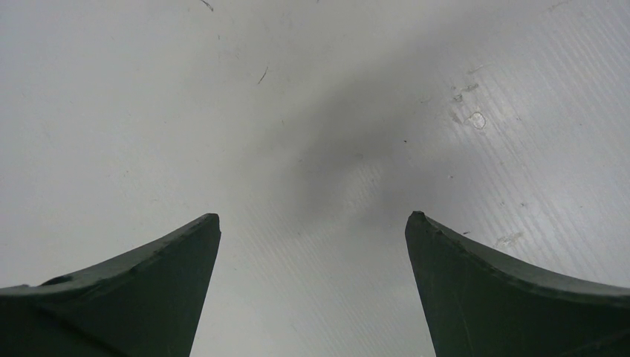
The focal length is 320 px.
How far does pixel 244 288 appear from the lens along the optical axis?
0.271m

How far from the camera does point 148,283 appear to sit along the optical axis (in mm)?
86

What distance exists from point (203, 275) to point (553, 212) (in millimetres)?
197

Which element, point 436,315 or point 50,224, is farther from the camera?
point 50,224

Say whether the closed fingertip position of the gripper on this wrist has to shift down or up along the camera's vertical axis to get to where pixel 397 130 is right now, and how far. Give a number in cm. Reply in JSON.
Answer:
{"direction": "up", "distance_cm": 4.8}

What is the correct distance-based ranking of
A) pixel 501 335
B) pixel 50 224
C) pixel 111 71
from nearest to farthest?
pixel 501 335, pixel 111 71, pixel 50 224

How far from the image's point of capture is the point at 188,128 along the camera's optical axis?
0.261m

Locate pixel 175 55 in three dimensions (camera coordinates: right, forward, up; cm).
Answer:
(-10.8, 25.4, 9.6)

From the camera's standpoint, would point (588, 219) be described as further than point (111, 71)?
No

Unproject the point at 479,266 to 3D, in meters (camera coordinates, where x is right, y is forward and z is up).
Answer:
(0.044, 0.084, -0.024)

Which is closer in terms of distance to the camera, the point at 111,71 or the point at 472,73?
the point at 472,73

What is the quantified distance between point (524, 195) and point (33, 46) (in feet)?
1.403

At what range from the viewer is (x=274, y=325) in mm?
269

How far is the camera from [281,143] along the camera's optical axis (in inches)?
9.32

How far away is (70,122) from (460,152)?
0.339 metres

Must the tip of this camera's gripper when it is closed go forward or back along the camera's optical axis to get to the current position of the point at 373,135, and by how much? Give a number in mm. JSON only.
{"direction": "forward", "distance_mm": 65}

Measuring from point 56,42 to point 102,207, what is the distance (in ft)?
0.506

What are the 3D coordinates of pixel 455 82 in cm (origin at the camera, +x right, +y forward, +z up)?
(8.6, 19.3, 5.7)

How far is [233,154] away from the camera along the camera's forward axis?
9.90 inches

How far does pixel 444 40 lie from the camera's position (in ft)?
0.628

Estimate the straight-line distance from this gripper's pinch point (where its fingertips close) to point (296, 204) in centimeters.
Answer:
9.3

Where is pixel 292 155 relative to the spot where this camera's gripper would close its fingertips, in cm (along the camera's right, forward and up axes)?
(-1.4, 8.6, 3.4)

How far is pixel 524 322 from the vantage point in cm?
6.6

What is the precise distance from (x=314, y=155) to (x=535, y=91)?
5.46 inches

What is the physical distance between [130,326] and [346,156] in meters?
0.168

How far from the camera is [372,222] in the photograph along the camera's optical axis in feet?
0.739

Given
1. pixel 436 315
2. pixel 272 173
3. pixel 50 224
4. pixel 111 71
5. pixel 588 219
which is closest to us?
pixel 436 315
